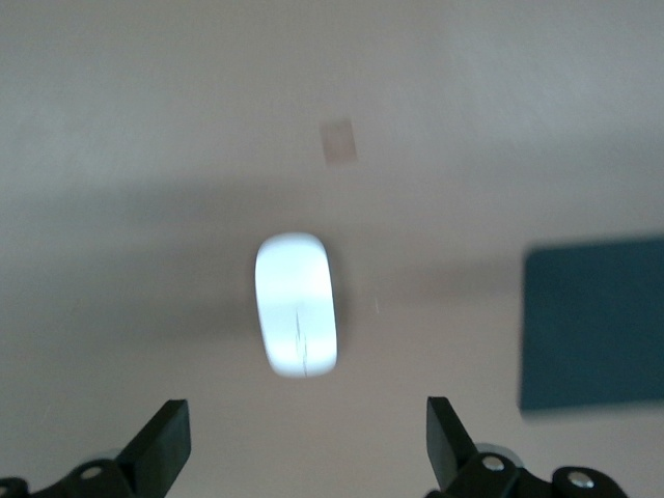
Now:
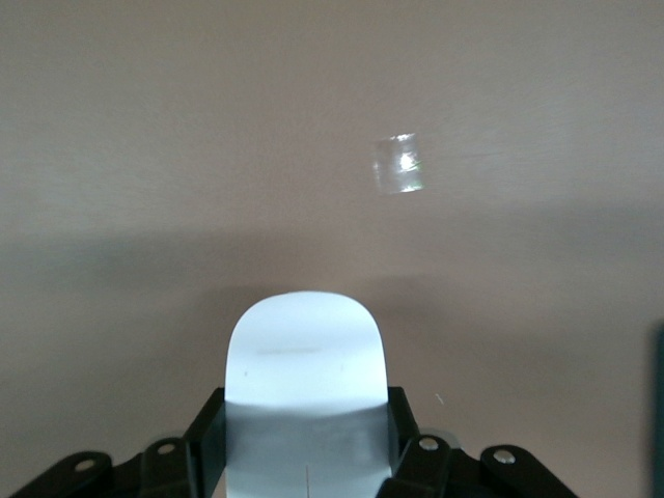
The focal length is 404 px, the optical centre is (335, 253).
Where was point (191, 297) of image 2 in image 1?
[201, 241]
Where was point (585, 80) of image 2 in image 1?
[472, 74]
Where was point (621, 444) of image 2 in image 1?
[503, 329]
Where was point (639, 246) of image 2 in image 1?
[513, 192]
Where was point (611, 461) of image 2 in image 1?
[496, 340]
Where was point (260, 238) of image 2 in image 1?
[246, 197]
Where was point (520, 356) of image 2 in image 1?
[432, 272]
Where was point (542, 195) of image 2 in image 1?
[443, 159]
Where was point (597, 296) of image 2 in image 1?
[484, 228]
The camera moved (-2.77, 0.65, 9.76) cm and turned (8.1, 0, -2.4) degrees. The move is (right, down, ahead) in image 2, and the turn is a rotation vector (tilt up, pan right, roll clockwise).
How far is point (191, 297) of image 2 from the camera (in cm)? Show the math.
Match in image 1: (201, 241)
Lens distortion: small
With the camera's turn undone = (201, 241) rotated by (-8.1, 0, 2.4) degrees = (200, 293)
Disparity in x = 200 − 191 = 9 px, too small to triangulate
Estimated depth ≈ 22.2 cm
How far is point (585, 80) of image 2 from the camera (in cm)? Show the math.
Match in image 1: (472, 74)
Lens distortion: small
With the camera's turn undone = (472, 74) rotated by (-8.1, 0, 2.4) degrees = (471, 144)
Disparity in x = 471 − 585 = -114 px
Pixels from centre = 471 − 335 = 136 px
Depth = (focal length × move right − pixels from centre × move ahead) ÷ disparity = (404 × (-2.77) − 136 × 9.76) ÷ (-114) = (-1119.08 − 1327.36) ÷ (-114) = -2446.44 ÷ (-114) = 21.5 cm
